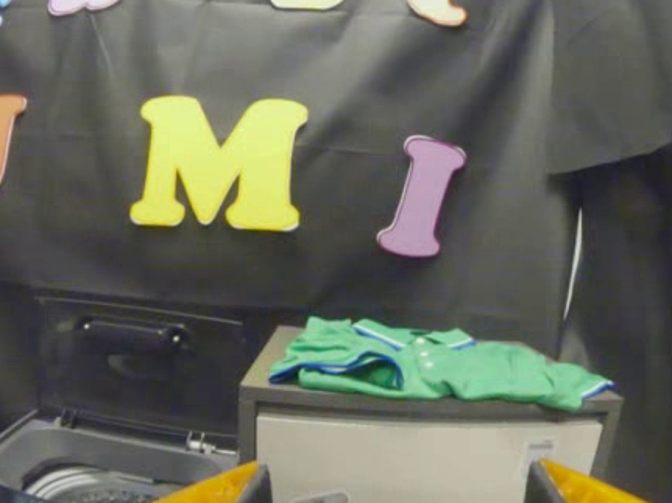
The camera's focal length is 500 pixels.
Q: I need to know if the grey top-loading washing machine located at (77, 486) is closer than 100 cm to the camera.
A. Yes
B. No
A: A
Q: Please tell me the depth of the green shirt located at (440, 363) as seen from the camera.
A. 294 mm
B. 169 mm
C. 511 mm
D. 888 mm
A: C
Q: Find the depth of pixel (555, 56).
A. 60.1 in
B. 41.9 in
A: B
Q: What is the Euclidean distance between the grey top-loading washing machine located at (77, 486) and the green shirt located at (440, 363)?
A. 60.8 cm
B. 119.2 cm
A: A
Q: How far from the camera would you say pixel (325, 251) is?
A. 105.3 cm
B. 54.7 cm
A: A
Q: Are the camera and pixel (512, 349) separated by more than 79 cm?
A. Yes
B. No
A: B
